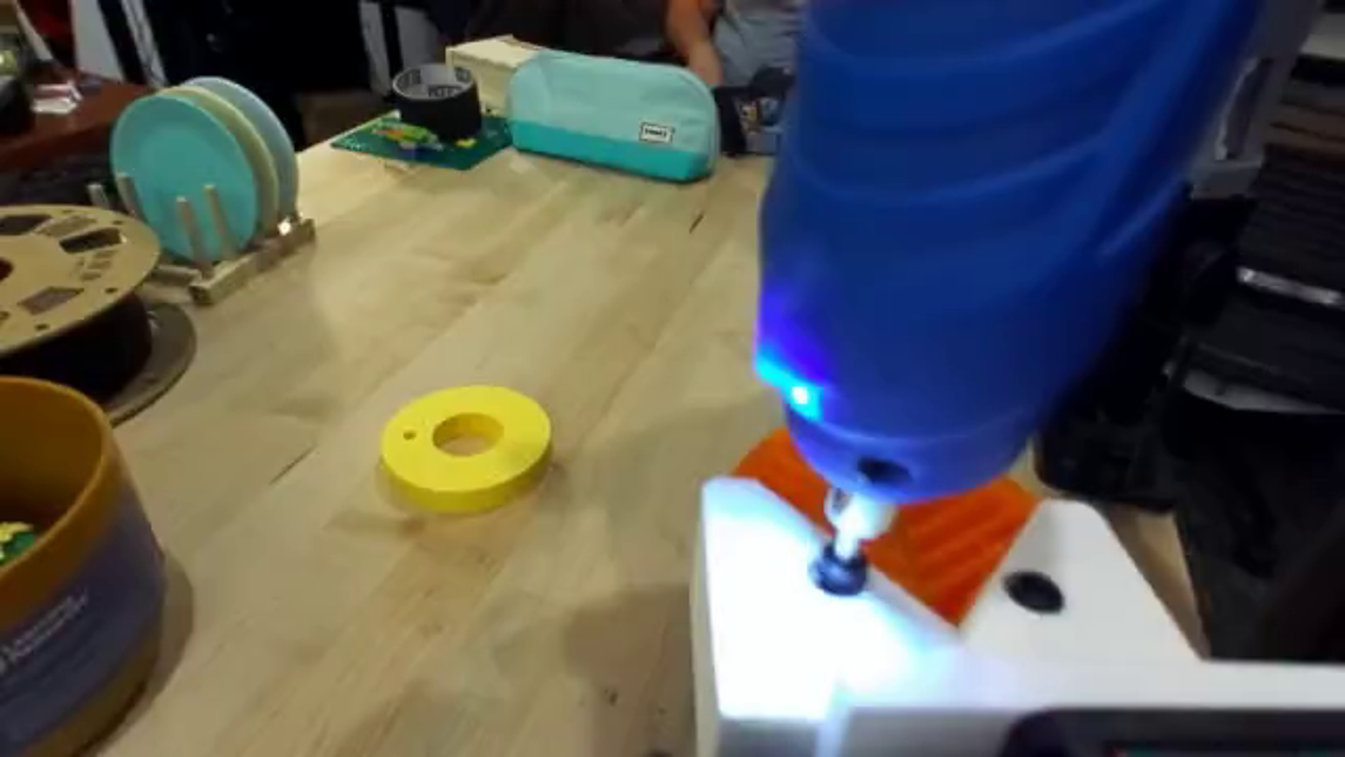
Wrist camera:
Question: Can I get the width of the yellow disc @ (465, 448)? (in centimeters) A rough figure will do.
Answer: It measures about 9 centimeters.

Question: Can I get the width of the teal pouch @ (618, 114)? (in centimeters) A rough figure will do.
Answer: It measures about 10 centimeters.

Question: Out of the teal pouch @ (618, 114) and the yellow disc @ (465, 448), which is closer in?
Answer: Pretty sure it's the yellow disc.

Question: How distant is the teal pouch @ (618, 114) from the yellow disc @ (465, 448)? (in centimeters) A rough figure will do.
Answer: About 46 centimeters.

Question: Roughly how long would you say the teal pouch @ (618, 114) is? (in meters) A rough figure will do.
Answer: Estimated 0.22 meters.

